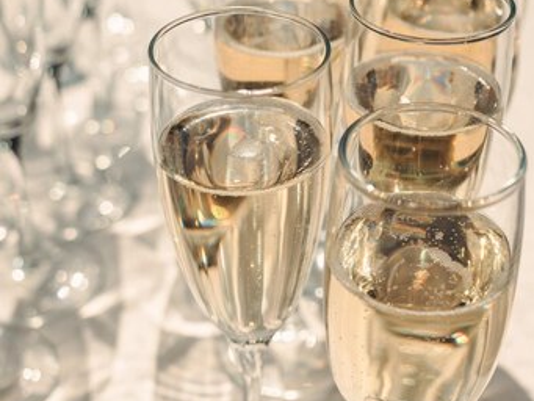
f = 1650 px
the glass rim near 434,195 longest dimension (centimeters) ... 5.2
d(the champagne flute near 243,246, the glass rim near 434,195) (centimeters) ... 7.0
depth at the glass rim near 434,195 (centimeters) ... 47.1
